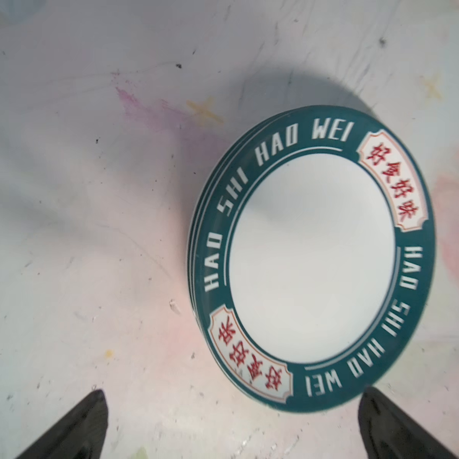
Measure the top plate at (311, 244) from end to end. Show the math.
Actual size ~ 17.6 cm
Opposite edges: (311, 106), (311, 410)
Size in the image = 410 - 106 = 304 px
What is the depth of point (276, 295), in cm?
17.8
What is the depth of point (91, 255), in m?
0.146
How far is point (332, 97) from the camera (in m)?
0.185
